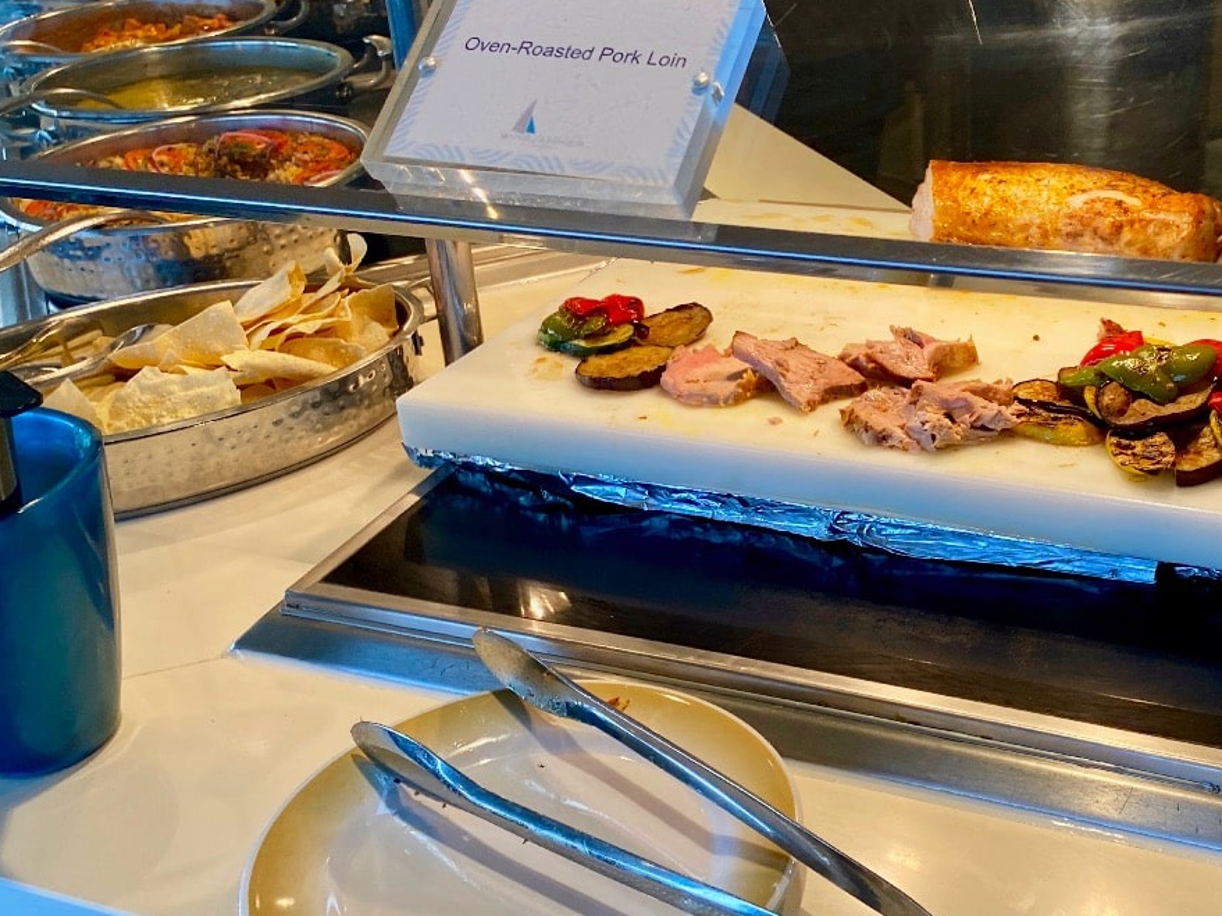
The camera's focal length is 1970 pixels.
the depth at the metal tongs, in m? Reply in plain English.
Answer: About 0.775 m from the camera.
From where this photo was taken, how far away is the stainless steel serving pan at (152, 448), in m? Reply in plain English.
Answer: 1.140 m or so.
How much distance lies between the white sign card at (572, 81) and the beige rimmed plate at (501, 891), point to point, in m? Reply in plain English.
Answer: About 0.337 m, straight-line.
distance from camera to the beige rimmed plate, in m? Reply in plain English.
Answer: The beige rimmed plate sits about 0.834 m away.
